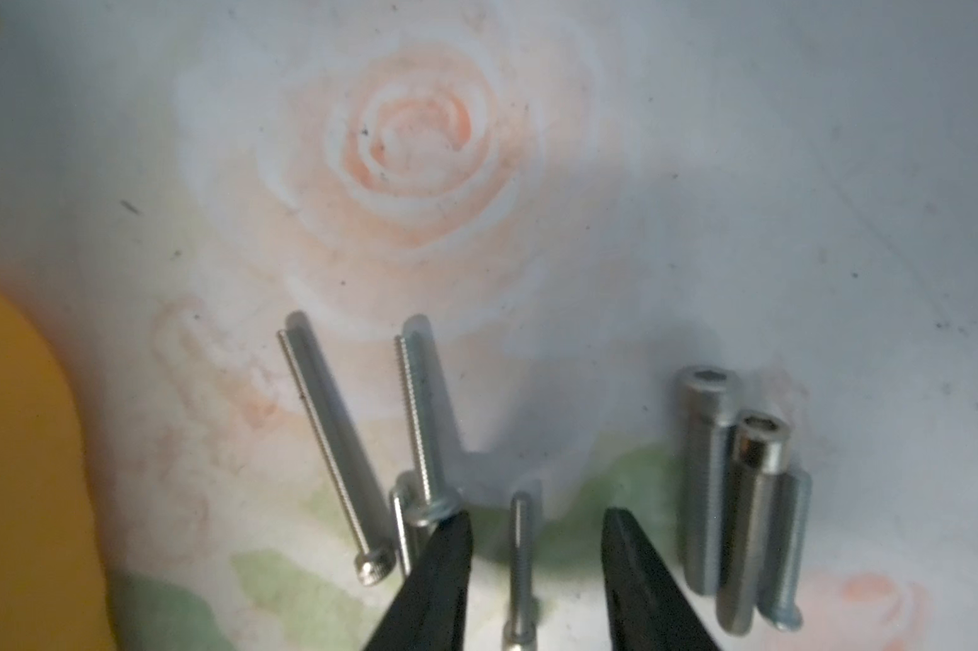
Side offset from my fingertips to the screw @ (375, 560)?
35 millimeters left
